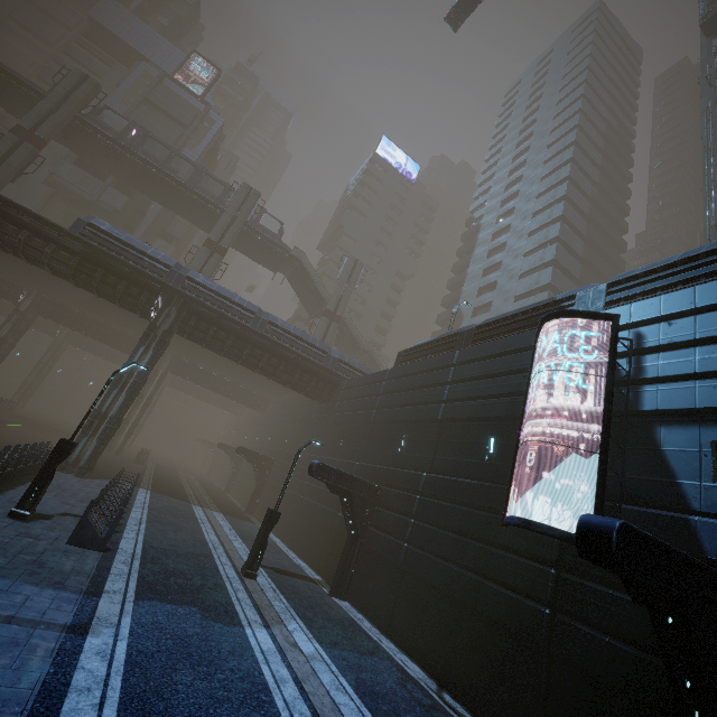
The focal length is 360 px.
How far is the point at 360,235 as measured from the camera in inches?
2494

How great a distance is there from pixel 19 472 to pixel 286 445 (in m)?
20.2

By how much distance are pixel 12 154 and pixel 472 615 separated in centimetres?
4414

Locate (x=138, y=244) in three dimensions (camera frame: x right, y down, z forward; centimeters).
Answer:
(-1404, -725, 2286)

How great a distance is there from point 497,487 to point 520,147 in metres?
57.0

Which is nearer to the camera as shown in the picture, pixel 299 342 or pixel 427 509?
pixel 427 509

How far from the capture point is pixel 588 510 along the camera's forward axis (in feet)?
30.1

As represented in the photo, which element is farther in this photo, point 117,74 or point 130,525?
point 117,74

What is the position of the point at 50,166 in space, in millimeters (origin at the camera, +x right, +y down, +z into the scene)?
(-36698, -22928, 42781)

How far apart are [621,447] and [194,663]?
10.8 metres

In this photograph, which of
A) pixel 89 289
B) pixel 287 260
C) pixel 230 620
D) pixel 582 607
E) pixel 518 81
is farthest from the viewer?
pixel 518 81

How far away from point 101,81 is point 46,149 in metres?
13.6

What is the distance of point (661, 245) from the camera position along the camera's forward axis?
5928cm

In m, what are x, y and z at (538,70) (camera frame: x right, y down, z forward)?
(30.05, -48.21, 59.91)

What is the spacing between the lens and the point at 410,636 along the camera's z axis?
477 inches

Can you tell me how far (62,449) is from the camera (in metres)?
11.6

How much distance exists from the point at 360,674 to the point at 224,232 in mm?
37023

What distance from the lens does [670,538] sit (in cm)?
761

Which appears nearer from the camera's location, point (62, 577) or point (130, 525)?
point (62, 577)

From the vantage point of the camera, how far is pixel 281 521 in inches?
1010

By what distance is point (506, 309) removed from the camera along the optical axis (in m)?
37.9

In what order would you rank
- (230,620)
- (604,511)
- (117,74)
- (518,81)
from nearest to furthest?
(604,511) < (230,620) < (117,74) < (518,81)

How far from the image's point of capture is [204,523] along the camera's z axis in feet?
66.8
